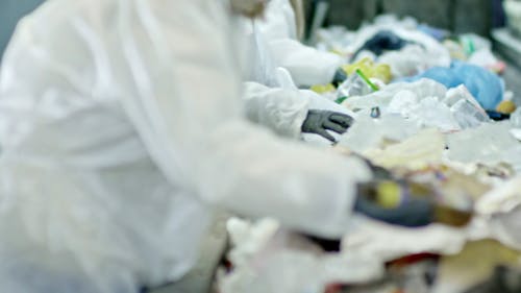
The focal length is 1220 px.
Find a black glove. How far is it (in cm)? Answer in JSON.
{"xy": [400, 210], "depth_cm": 252.6}
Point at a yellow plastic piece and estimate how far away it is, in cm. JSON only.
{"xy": [370, 70], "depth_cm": 425.1}
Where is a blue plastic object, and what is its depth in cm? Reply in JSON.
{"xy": [470, 79], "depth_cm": 411.2}
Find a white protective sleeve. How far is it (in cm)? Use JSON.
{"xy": [276, 108], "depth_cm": 335.5}
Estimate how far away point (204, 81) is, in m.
2.562
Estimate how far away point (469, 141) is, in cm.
326.3
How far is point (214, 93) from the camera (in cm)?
255.3
